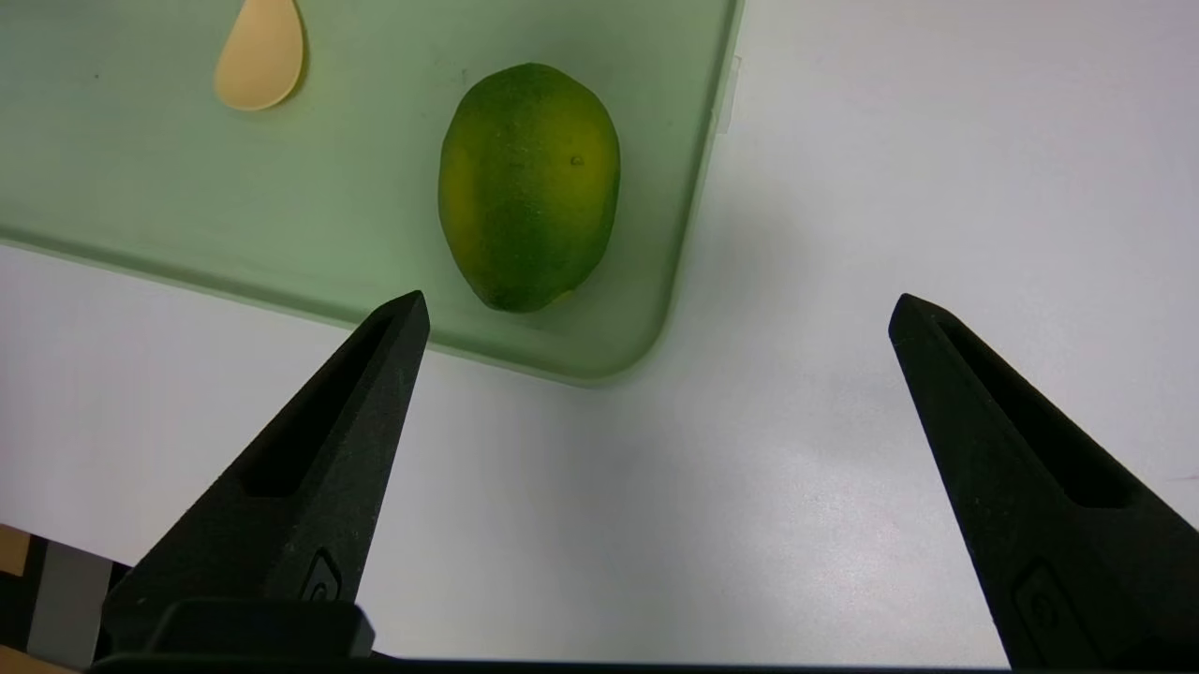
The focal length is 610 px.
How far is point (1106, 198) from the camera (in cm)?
21.8
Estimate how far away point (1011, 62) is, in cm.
22.1
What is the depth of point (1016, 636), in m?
0.08
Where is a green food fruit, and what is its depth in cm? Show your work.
Pixel: (530, 148)
Endpoints: (517, 311), (539, 64)
Apparent size = √((539 - 517)² + (311 - 64)²) = 248 px
Physical size ≈ 8.0 cm
Depth = focal length · physical size / apparent size = 610 · 8.0 / 248 = 19.7 cm
